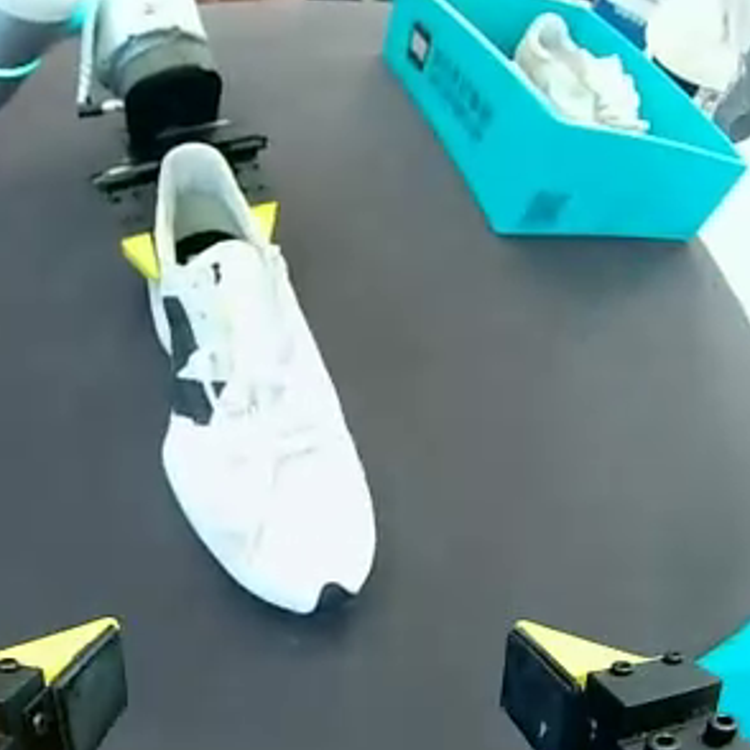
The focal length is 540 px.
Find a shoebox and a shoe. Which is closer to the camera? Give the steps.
Shoebox: pixel (544, 172), depth ≈ 38.6 cm
Shoe: pixel (261, 457), depth ≈ 27.5 cm
Compare the depths: 27.5 < 38.6
Closer to the camera: shoe
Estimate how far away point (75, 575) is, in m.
0.304
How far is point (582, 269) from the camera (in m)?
0.458
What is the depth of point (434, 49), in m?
0.460
